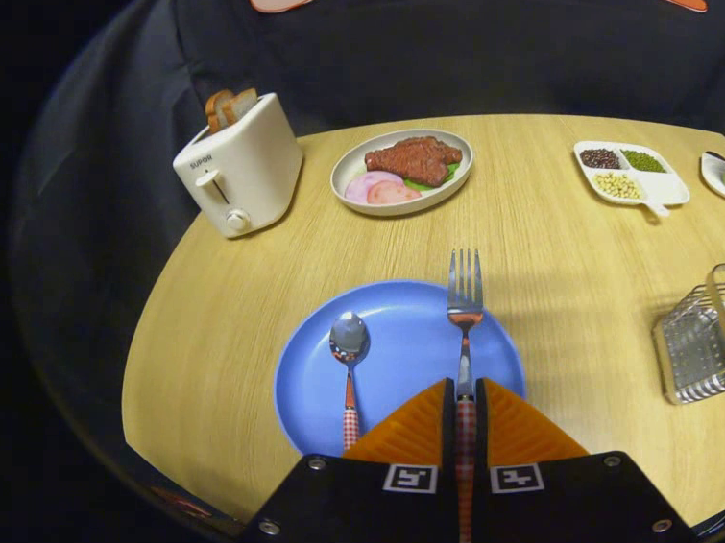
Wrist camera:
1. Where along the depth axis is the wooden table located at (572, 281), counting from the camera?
0.247 m
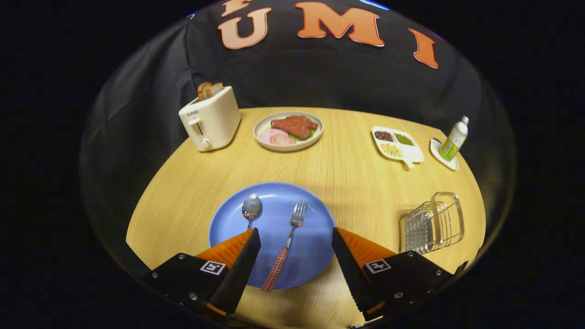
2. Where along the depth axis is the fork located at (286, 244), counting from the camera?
0.204 m
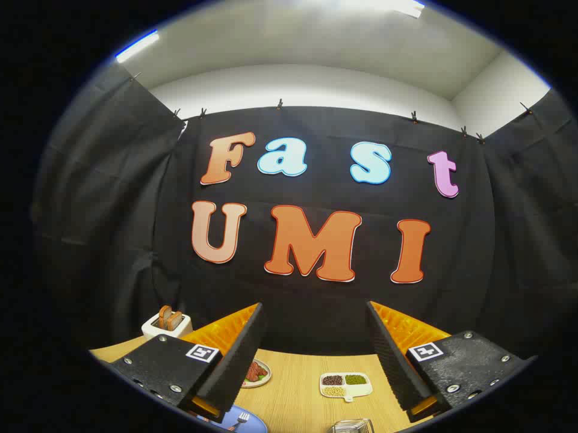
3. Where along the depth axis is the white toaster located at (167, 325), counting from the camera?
0.413 m
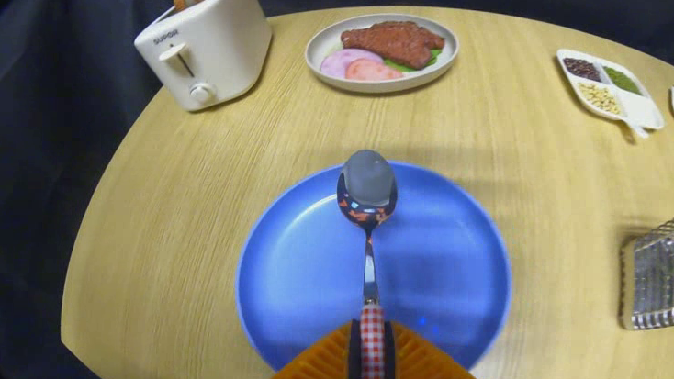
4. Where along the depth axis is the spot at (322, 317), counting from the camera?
0.210 m
